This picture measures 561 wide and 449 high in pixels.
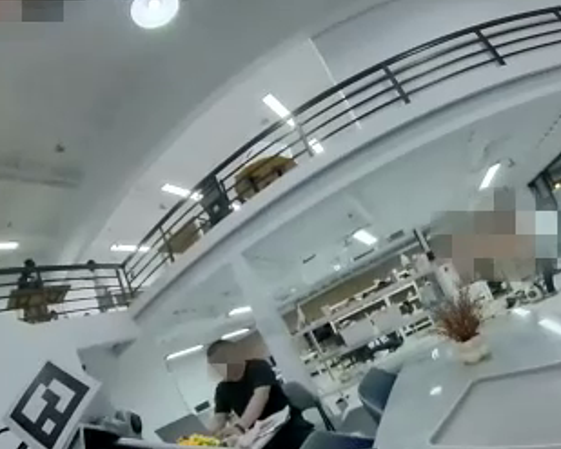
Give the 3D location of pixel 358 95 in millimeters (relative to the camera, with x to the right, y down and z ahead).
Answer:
(850, -1634, 3413)

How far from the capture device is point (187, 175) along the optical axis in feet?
22.359

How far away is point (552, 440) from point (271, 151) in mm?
4004

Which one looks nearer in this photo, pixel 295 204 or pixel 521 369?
pixel 521 369

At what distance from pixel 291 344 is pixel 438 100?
10.335 feet

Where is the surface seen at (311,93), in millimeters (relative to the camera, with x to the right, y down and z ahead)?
(488, -2661, 5799)

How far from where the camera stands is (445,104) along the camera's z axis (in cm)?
258.1

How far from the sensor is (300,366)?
9.754 ft

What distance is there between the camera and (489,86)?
2385 millimetres

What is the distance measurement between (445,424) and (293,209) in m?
2.960

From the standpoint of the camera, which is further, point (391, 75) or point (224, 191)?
point (224, 191)

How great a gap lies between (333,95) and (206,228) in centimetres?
247.2

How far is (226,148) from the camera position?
6.522 meters

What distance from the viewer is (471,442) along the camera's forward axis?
276 millimetres

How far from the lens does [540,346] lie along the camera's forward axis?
448 mm

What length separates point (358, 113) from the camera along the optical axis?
3377 millimetres

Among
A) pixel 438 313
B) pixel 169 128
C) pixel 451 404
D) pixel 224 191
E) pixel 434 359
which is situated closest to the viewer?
pixel 451 404

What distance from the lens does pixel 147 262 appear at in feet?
15.746

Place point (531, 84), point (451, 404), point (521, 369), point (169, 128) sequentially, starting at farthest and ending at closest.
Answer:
point (169, 128) > point (531, 84) > point (451, 404) > point (521, 369)

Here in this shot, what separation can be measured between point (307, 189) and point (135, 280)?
3686mm

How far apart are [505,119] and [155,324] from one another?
5.723 m

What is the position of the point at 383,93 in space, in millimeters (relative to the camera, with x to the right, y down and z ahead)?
(1097, -1617, 3195)

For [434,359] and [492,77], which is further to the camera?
[492,77]
